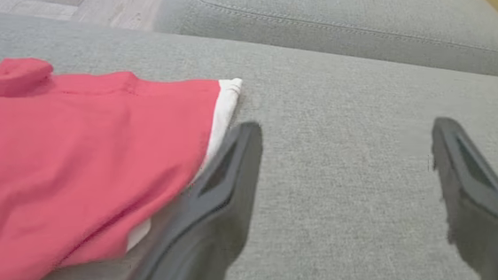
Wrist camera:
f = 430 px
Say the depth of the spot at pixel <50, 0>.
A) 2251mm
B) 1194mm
B
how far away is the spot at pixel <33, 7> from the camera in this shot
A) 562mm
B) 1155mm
B
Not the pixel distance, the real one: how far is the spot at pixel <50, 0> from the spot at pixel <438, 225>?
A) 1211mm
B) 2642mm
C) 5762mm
A
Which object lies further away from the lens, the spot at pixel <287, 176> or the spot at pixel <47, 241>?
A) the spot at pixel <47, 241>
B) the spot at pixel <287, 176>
B
